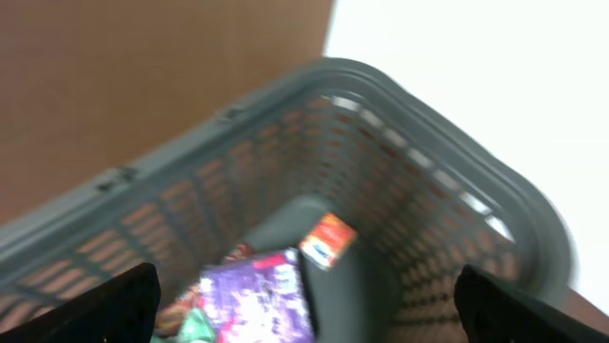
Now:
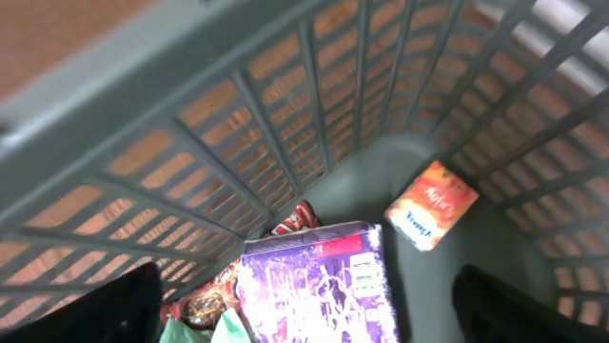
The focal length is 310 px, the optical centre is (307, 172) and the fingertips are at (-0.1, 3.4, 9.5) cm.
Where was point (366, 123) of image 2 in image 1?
[285, 189]
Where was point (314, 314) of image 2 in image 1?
[253, 305]
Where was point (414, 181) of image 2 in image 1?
[316, 224]
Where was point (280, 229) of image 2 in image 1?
[226, 260]
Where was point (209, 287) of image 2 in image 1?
[173, 305]
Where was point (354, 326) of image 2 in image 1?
[280, 313]
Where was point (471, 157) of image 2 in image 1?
[350, 209]
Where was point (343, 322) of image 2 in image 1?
[272, 310]
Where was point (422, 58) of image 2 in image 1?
[315, 151]
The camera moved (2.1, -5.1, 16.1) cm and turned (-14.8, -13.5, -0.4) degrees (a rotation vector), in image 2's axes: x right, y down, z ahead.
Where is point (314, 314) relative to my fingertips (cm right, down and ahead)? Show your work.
Same point in image 1: (253, 305)
Lens distortion: small
Corrected for the turn = (253, 305) rotated by (14.8, 13.5, 0.4) degrees = (328, 216)
Disparity in y = 216 - 314 = -98 px
Pixels from centre = 216 - 172 = 44 px
Depth = (focal length * move down - pixels from centre * move ahead) / disparity = (310 * (-5.1) - 44 * 16.1) / (-98) = (-1581 - 708.4) / (-98) = -2289.4 / (-98) = 23.4 cm
Right of the camera = (x - centre x) * depth / focal length = (314 - 307) * 23.4 / 310 = 0.5 cm
Down from the camera = (y - centre y) * depth / focal length = (314 - 172) * 23.4 / 310 = 10.7 cm
From the fingertips = (right, down, depth) - fingertips = (0.5, 10.7, 23.4) - (-0.1, 3.4, 9.5) = (0.6, 7.3, 13.9) cm
Between the fingers? no
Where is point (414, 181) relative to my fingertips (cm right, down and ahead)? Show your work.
Same point in image 1: (316, 224)
Lens distortion: small
Corrected for the turn = (316, 224) rotated by (14.8, 13.5, 0.4) degrees = (391, 144)
Disparity in y = 144 - 181 = -37 px
Pixels from centre = 144 - 172 = -28 px
Depth = (focal length * move down - pixels from centre * move ahead) / disparity = (310 * (-5.1) - (-28) * 16.1) / (-37) = (-1581 - (-450.8)) / (-37) = -1130.2 / (-37) = 30.5 cm
Right of the camera = (x - centre x) * depth / focal length = (414 - 307) * 30.5 / 310 = 10.5 cm
Down from the camera = (y - centre y) * depth / focal length = (181 - 172) * 30.5 / 310 = 0.9 cm
From the fingertips = (right, down, depth) - fingertips = (10.5, 0.9, 30.5) - (-0.1, 3.4, 9.5) = (10.6, -2.5, 21.0) cm
Between the fingers? no
